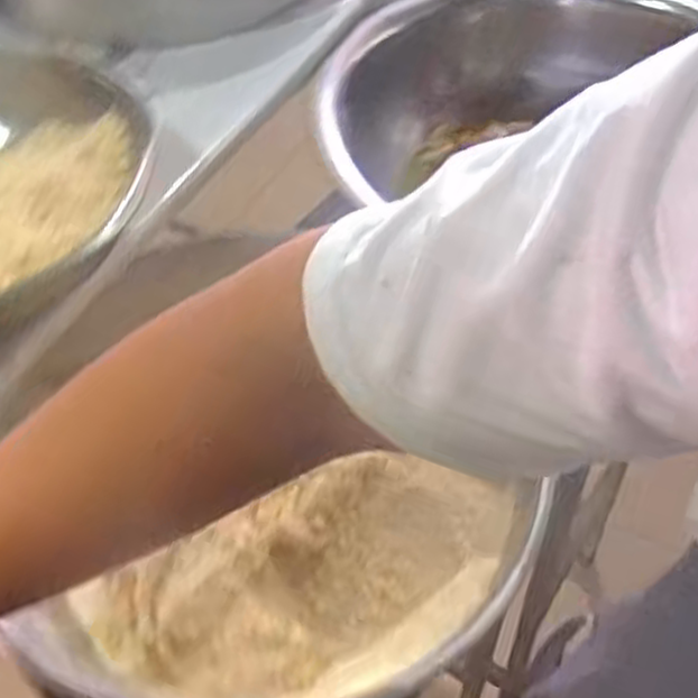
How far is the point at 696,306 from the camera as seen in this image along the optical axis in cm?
19.1

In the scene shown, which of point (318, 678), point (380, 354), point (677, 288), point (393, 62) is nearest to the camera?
point (677, 288)

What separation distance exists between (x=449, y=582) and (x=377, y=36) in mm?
489

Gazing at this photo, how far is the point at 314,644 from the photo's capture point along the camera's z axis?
0.482 meters

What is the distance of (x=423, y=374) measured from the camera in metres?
0.268

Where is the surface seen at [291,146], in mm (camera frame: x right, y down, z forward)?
(-52, -183, 787)

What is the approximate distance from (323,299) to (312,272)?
11mm

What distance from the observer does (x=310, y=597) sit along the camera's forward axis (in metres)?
0.493

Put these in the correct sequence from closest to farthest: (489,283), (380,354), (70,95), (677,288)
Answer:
(677,288)
(489,283)
(380,354)
(70,95)

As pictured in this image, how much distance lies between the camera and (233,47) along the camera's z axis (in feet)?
2.339

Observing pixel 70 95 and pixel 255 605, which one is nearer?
pixel 255 605

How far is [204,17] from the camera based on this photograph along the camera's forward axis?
2.447 ft

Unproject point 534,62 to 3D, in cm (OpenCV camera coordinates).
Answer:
(16.9, -26.1, 79.1)

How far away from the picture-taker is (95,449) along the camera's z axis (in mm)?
325

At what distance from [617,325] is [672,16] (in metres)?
0.685

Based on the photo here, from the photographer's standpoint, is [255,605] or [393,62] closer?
[255,605]

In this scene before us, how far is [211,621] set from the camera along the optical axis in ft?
1.575

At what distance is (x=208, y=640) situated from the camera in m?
0.479

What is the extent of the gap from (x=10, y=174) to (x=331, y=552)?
0.303 meters

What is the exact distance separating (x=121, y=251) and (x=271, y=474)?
248 millimetres

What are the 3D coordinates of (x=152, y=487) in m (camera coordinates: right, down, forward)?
(-0.074, 0.052, 0.334)

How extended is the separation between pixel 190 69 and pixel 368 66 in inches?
6.48

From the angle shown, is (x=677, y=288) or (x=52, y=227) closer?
(x=677, y=288)
